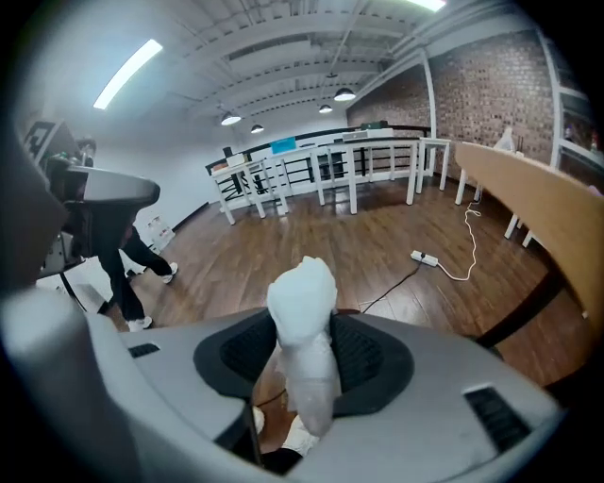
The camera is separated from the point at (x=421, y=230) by 3.3 ft.
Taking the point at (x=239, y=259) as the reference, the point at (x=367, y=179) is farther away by 3.5 ft.
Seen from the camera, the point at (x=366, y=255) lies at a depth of 3.2 ft.
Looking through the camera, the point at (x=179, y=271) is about 4.3 ft away.
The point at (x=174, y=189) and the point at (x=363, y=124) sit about 13.0 ft from each other.
